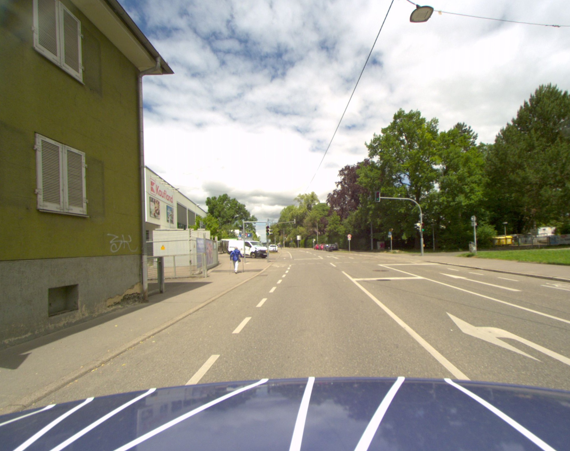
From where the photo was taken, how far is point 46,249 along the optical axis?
5171mm

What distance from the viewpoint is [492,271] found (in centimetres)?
1199

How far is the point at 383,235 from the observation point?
3883 centimetres

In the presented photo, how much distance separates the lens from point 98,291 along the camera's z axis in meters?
6.20

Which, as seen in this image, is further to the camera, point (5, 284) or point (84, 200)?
point (84, 200)

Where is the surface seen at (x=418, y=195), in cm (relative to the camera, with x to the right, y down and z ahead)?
(1916, -421, 3589)

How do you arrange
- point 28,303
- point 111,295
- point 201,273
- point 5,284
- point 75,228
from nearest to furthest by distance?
point 5,284 < point 28,303 < point 75,228 < point 111,295 < point 201,273

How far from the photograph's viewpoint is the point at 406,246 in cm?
4151

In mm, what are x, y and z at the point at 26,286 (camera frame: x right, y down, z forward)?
(-4193, 1028, 4813)

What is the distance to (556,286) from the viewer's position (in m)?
8.07

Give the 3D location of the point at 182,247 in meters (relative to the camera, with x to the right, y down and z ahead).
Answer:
(-8.05, 1.83, 22.42)

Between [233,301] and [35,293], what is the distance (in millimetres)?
4353

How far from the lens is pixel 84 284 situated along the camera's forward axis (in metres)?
5.91

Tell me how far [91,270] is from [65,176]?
1.94m

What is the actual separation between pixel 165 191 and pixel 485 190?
1642 inches

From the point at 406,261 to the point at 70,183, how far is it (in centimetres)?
2021

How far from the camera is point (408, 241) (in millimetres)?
41807

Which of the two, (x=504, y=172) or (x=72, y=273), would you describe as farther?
(x=504, y=172)

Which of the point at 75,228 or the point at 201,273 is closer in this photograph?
the point at 75,228

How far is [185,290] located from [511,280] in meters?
12.7

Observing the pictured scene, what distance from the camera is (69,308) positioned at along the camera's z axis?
5.63 metres

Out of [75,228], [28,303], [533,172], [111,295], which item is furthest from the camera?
[533,172]

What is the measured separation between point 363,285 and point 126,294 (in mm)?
7437
